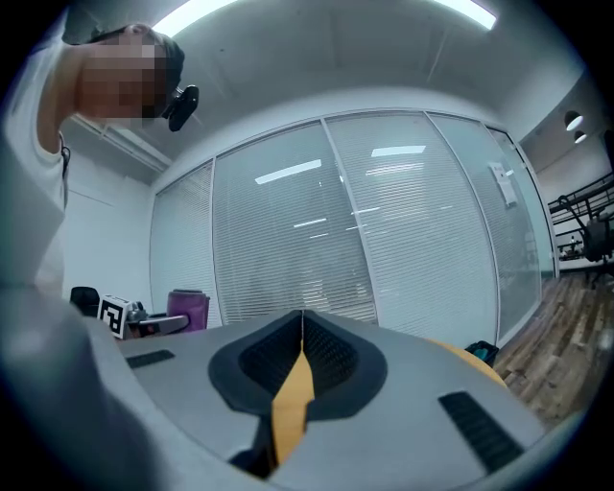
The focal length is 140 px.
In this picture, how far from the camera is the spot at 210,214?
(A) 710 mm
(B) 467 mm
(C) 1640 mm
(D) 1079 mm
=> D
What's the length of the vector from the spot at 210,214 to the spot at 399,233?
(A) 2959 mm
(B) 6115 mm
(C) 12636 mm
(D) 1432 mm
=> D
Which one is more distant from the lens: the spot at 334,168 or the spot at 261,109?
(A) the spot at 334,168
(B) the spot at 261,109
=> B
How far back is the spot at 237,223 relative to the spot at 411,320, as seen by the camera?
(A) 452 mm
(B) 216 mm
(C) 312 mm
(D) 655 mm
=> C
